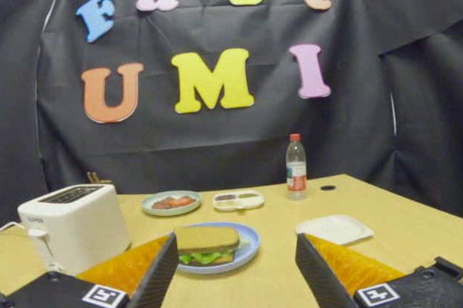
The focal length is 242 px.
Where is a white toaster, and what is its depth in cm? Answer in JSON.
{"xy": [75, 226], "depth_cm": 26.6}
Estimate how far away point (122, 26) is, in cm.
100.4
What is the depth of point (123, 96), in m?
1.01
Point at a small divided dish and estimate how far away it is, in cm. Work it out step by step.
Location: (238, 200)
Edge pixels: (212, 203), (264, 198)
Apparent size = sqrt((264 - 212)^2 + (203 - 198)^2) = 52 px
True size ≈ 16.4 cm
Depth = focal length * true size / apparent size = 242 * 16.4 / 52 = 76.3 cm
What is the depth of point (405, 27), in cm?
86.0
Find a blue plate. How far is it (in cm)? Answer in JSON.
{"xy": [243, 255], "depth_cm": 38.6}
